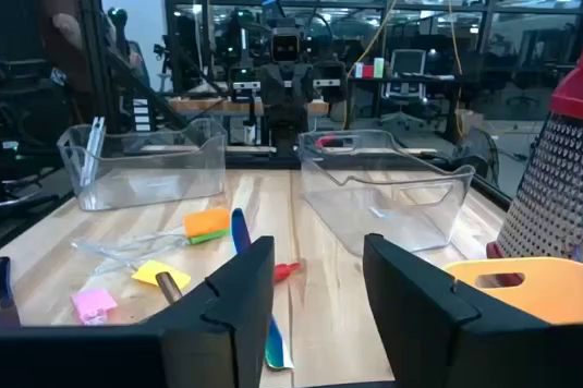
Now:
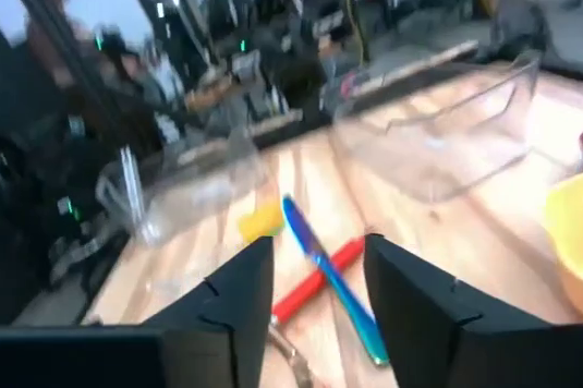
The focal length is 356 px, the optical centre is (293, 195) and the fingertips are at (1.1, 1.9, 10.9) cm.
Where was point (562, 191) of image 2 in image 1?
[462, 266]
